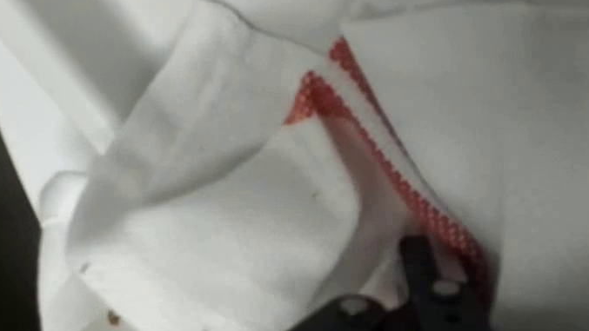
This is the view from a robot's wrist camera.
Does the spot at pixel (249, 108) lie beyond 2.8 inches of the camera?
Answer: yes
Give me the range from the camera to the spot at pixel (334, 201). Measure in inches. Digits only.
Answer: 6
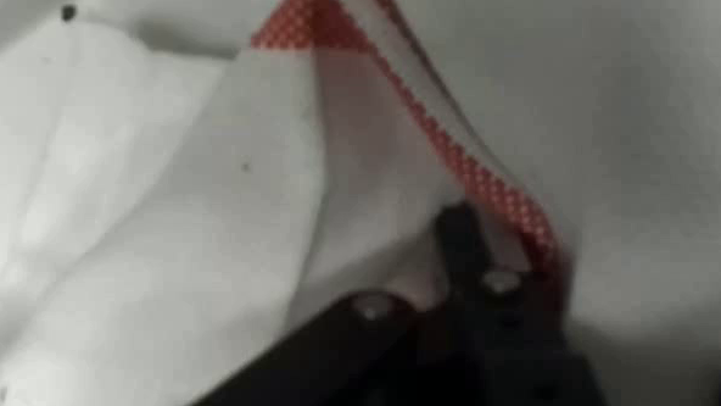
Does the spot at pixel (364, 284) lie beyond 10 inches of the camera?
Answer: no
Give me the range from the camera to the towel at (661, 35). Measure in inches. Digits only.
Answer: 5
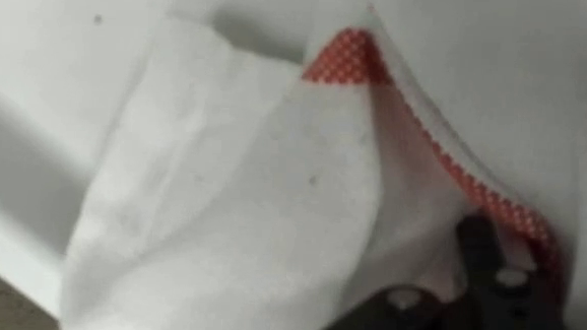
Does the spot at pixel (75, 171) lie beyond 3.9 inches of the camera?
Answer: yes
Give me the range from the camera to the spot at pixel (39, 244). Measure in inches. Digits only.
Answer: 7
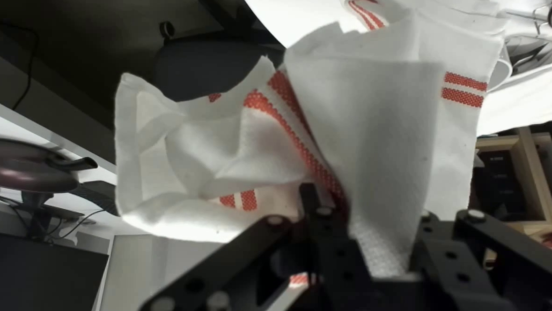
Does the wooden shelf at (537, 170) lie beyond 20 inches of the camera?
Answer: yes
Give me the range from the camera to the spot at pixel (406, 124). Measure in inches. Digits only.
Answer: 5
